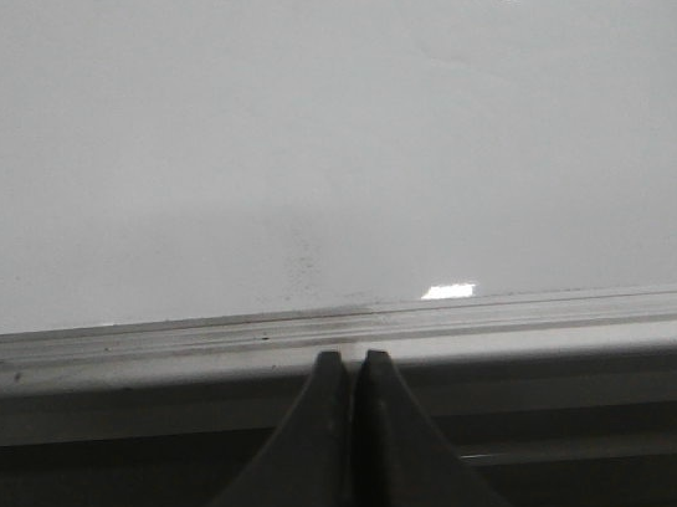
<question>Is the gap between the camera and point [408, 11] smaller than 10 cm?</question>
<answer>No.</answer>
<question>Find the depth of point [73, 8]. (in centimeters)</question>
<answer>19.9 cm.</answer>
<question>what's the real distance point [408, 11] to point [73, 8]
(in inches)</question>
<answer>4.3 in or so.</answer>
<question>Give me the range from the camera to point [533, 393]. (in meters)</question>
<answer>Estimated at 0.179 m.</answer>
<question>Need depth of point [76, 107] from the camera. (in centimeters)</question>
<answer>19.8 cm.</answer>
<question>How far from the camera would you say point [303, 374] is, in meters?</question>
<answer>0.183 m or so.</answer>
